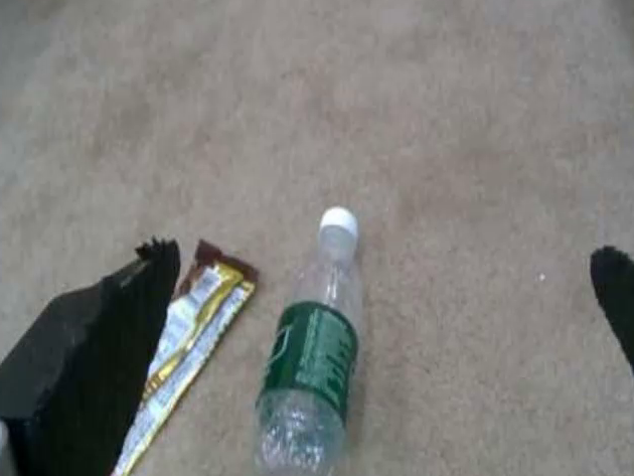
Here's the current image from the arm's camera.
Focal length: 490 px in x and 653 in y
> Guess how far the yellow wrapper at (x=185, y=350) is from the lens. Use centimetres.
Roughly 40.8 cm.
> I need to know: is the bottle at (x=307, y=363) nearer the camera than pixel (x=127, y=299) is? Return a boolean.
false
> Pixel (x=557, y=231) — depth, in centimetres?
About 37.7 cm from the camera.
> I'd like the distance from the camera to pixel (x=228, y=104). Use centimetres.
It's about 59.2 cm away.
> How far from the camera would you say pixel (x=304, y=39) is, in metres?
0.626 m from the camera.
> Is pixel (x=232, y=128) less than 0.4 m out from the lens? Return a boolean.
false
